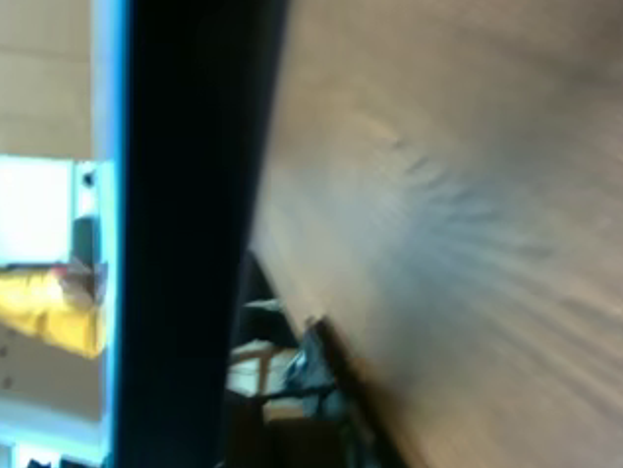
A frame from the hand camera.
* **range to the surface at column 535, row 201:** 14 inches
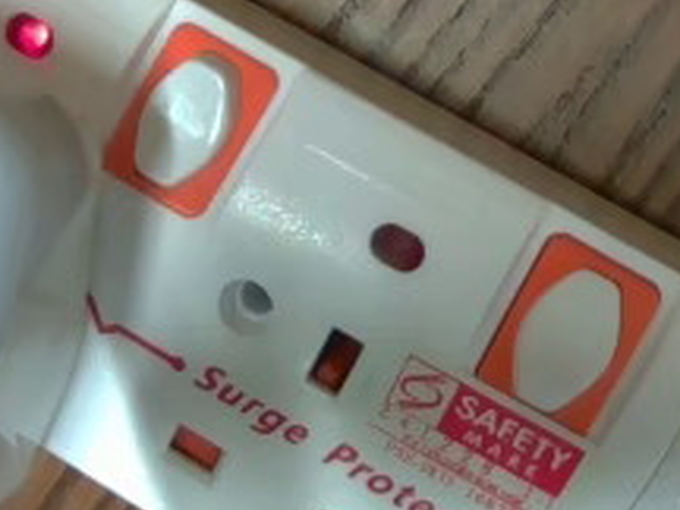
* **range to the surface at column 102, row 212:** 5 inches
